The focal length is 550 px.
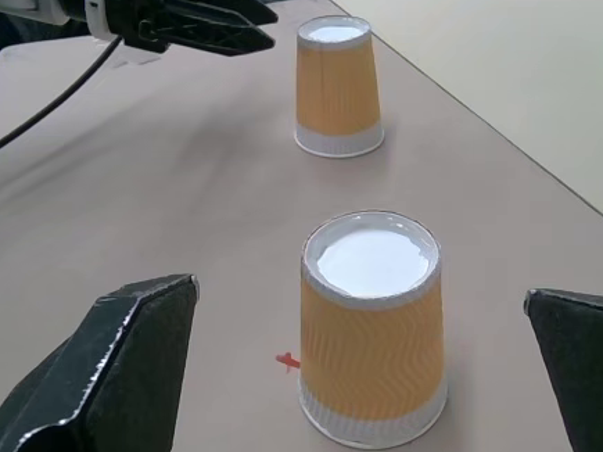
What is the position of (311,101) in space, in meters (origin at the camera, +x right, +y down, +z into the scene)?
(0.007, -0.088, 0.396)

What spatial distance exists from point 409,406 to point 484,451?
0.135ft

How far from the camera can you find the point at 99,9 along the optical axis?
362 mm

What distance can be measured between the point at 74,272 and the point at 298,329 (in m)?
0.144

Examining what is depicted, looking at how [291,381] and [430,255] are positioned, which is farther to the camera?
[291,381]

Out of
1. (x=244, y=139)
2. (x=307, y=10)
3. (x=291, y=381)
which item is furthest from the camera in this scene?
(x=307, y=10)

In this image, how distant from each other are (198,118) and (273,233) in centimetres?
17.3

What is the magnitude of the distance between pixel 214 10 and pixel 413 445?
0.965ft

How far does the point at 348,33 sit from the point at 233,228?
15.3 centimetres

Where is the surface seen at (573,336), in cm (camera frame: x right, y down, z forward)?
(4.3, 1.8, 8.4)

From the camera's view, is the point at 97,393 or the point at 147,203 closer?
the point at 97,393

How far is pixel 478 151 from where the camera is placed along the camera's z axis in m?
0.418

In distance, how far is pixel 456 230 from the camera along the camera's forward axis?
34.4 centimetres

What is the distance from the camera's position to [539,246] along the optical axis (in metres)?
0.328

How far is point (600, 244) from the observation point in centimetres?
32.6

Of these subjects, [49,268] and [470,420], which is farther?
[49,268]

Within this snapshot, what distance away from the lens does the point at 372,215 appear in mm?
225

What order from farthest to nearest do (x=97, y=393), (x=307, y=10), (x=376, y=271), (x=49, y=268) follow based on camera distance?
1. (x=307, y=10)
2. (x=49, y=268)
3. (x=376, y=271)
4. (x=97, y=393)

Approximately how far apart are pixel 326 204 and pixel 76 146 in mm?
214

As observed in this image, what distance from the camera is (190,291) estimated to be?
100 millimetres

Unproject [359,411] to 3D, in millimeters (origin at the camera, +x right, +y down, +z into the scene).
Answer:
(23, 75, 216)

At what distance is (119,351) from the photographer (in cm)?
6.6

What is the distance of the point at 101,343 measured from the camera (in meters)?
0.067
